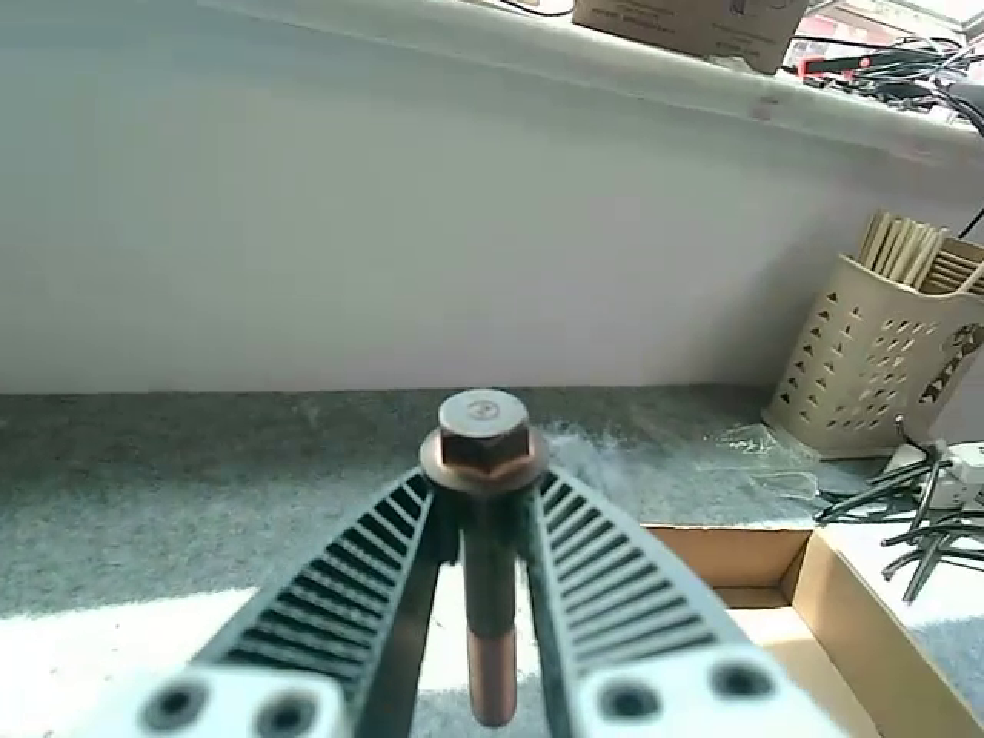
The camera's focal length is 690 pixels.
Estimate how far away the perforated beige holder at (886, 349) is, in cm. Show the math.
True span ≈ 15.5 cm
Opposite edges: (835, 456), (914, 290)
Span in pixels = √((914 − 835)² + (456 − 290)²) = 184 px
Distance from the camera = focal length × true span ÷ span in pixels = 690 × 15.5 ÷ 184 = 58.1 cm
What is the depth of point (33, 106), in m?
0.36
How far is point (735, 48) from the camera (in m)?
0.51
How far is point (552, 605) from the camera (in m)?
0.09
